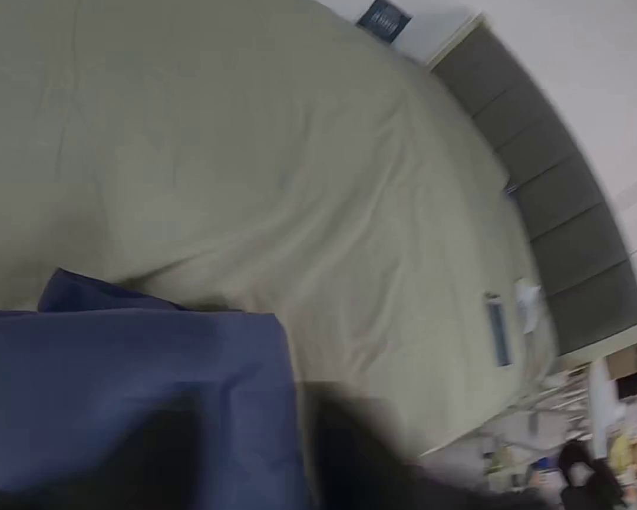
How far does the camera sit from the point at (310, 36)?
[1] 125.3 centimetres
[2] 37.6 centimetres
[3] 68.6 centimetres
3
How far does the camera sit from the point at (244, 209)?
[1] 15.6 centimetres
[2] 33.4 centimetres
2
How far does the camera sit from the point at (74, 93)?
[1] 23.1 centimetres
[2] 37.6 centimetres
1
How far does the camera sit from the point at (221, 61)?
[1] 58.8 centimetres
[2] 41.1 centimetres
2
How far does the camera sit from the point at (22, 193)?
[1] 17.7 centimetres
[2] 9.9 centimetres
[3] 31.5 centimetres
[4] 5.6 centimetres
1
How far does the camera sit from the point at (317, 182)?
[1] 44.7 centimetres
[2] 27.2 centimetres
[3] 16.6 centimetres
1
